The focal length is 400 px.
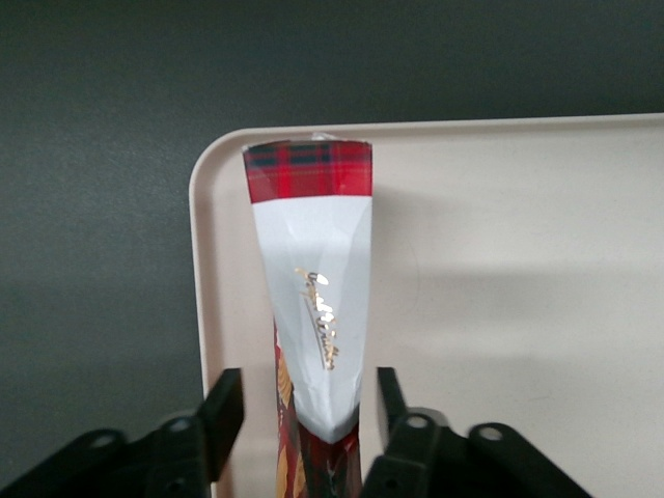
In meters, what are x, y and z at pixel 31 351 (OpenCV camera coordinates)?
(-0.167, 0.053, 0.220)

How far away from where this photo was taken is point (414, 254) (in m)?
0.22

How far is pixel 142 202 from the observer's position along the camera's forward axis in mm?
218

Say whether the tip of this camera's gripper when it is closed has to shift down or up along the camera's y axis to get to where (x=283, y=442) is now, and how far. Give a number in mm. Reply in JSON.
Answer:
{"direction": "down", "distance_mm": 19}

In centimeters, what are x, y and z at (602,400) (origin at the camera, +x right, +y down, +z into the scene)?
(15.6, 8.6, 23.4)

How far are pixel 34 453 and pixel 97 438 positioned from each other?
17.1cm

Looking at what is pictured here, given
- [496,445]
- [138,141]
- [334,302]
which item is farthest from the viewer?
[138,141]

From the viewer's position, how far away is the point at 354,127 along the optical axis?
0.21 meters

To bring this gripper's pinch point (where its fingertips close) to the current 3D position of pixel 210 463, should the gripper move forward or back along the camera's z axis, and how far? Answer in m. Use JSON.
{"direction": "back", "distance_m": 0.047}

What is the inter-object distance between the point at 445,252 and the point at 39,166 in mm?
225

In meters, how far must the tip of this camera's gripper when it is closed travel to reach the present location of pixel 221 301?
0.08

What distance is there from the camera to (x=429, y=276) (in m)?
0.23

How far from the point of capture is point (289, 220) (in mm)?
131

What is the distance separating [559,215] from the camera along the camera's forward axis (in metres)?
0.23

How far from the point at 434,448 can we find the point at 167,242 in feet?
0.57

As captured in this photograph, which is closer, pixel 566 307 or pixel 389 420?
pixel 389 420

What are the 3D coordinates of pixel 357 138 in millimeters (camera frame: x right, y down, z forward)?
(12, -63, 220)

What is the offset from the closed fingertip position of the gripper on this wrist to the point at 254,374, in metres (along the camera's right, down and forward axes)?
(-0.033, 0.014, 0.060)

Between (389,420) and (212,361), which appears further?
(212,361)

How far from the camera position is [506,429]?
106mm

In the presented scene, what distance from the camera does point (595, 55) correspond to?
224 millimetres

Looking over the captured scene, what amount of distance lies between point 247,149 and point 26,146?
15.7cm

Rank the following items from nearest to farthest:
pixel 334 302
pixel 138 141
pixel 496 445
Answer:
pixel 496 445 < pixel 334 302 < pixel 138 141

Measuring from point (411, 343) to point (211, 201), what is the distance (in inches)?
5.34

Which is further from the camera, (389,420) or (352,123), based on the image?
(352,123)

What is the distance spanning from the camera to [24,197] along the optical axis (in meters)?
0.21

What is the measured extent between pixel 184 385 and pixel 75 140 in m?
0.15
